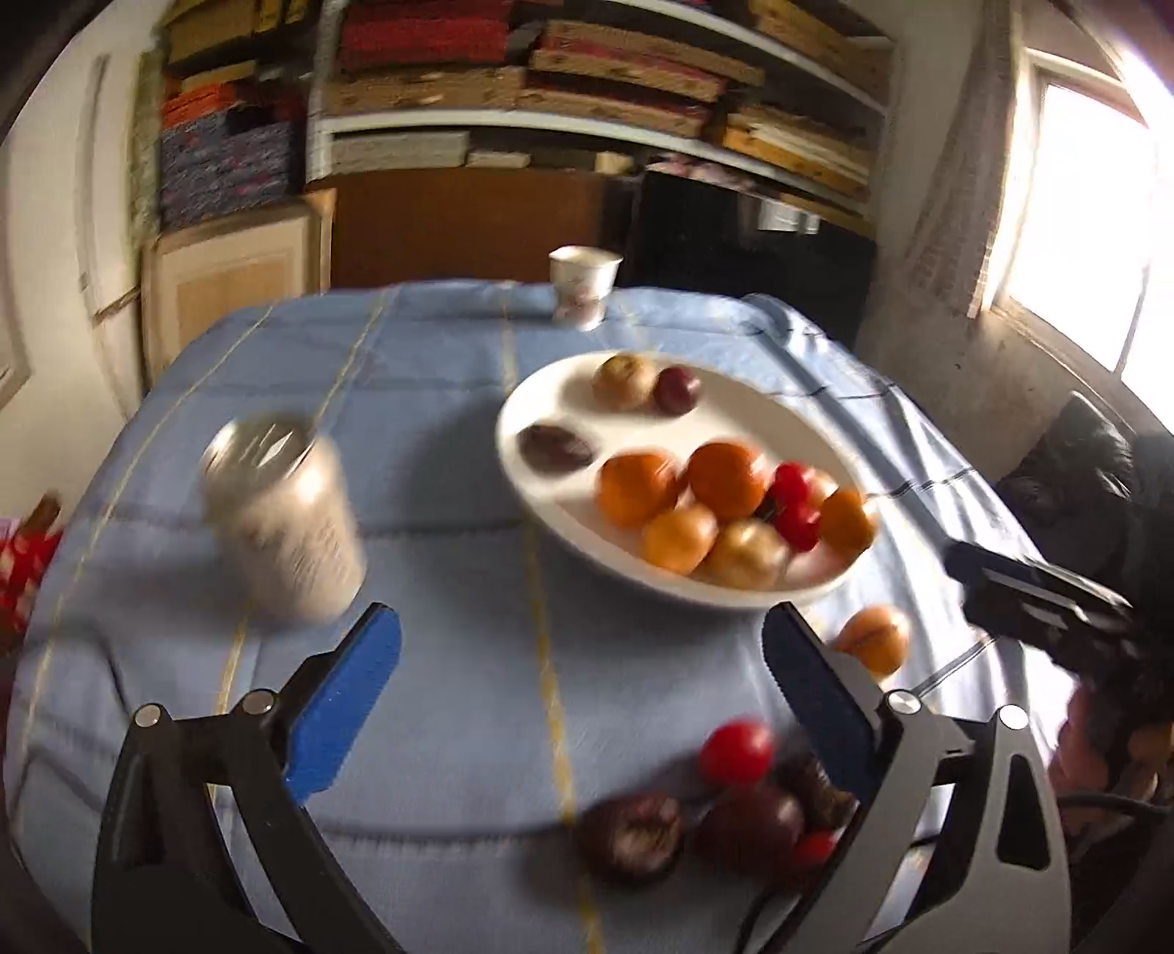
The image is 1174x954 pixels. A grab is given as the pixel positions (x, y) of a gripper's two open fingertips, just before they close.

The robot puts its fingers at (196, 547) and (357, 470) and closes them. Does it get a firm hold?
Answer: Yes

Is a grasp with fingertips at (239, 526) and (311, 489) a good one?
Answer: No

